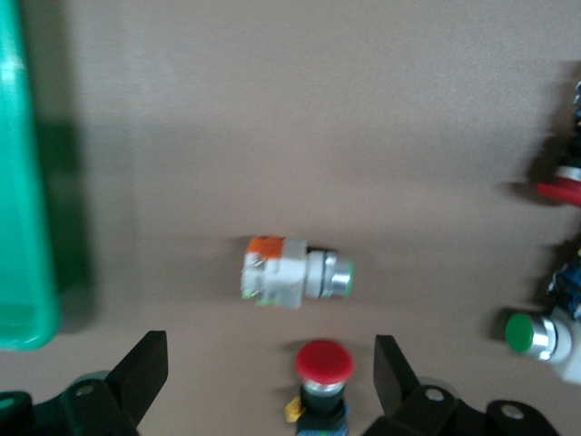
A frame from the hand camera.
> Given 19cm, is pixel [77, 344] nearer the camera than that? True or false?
False
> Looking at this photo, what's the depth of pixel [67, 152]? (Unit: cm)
Roughly 21.6cm
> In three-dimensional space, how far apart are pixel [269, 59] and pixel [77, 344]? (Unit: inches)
Roughly 9.5in
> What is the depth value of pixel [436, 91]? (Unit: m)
Roughly 0.198m
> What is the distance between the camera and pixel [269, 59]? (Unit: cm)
Roughly 19.7cm
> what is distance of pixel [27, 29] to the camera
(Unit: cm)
Roughly 19.6cm
